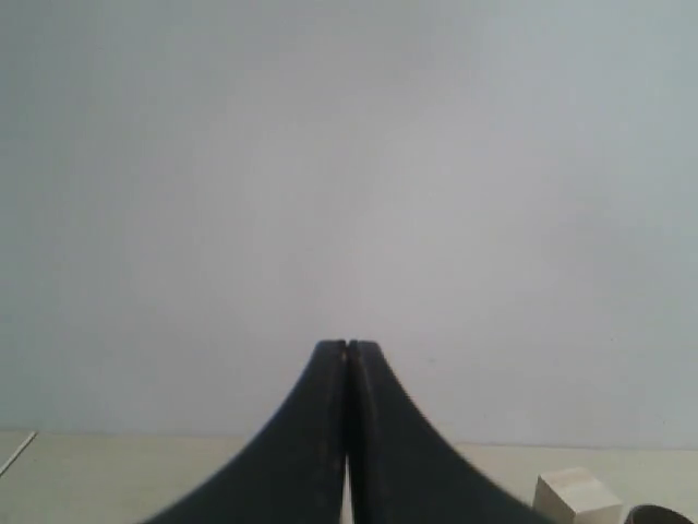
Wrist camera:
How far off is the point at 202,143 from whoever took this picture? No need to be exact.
618 mm
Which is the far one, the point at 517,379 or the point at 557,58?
The point at 517,379
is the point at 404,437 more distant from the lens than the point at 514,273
No
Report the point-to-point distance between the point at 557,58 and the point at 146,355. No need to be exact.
608 mm
